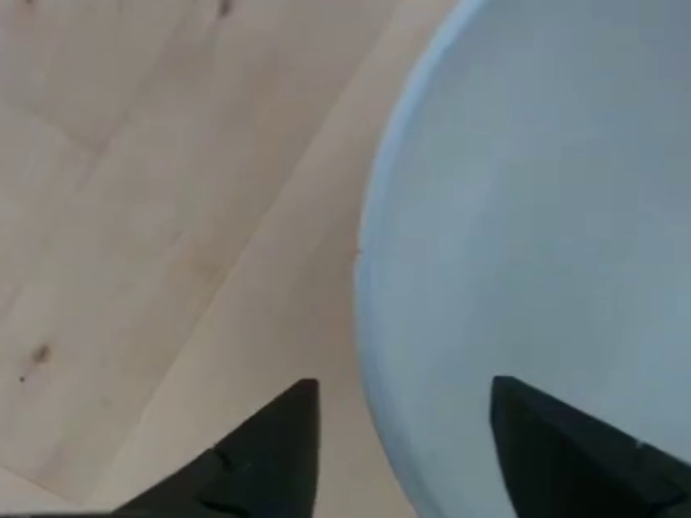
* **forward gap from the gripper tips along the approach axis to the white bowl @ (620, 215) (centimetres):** 5.4
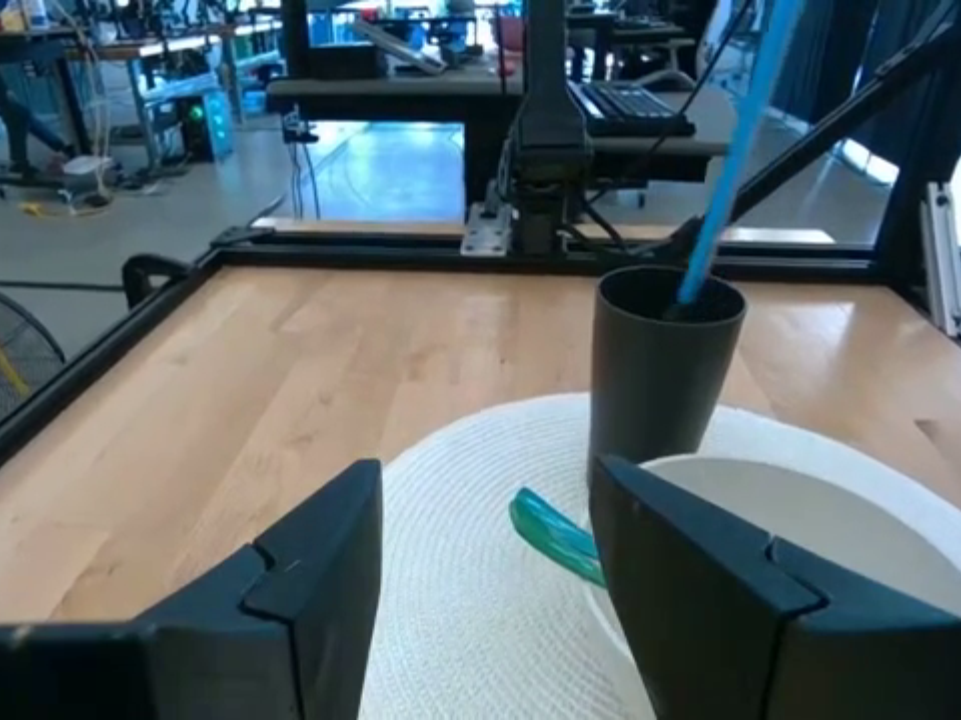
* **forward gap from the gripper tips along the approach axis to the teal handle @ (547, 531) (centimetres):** 11.8
